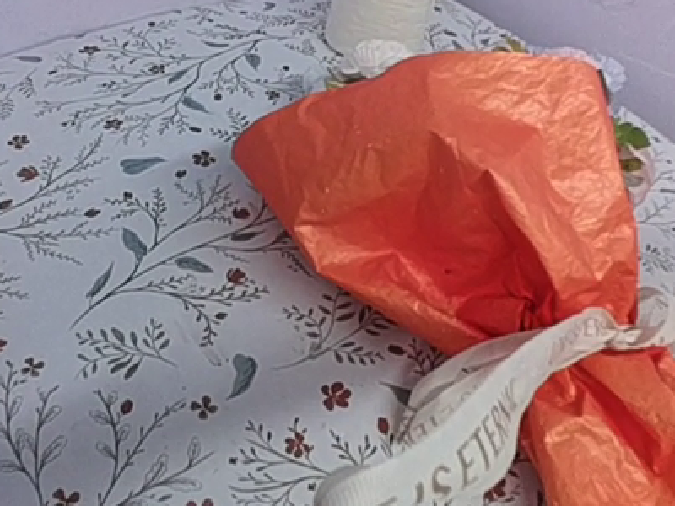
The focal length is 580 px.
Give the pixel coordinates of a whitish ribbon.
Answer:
[500, 407]

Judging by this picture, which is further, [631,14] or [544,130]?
[631,14]

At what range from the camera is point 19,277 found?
0.30 m

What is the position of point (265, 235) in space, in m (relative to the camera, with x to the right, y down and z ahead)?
(-0.045, -0.011, 0.362)

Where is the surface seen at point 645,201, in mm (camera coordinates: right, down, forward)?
(291, -47, 489)

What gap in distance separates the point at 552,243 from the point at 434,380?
0.307 feet

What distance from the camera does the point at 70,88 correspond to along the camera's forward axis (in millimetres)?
428

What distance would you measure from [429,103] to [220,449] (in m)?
0.19

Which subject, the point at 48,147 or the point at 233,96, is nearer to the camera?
the point at 48,147

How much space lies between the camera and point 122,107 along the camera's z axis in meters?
0.42

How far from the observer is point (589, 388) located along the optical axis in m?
0.27

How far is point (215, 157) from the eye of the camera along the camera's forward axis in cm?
40.3

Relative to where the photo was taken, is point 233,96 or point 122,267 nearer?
point 122,267

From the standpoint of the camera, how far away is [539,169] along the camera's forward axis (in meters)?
0.26

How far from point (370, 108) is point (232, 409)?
16.1cm

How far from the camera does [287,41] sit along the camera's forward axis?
547mm

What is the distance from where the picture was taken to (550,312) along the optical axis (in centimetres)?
27.2

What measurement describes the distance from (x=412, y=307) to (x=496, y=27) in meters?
0.55
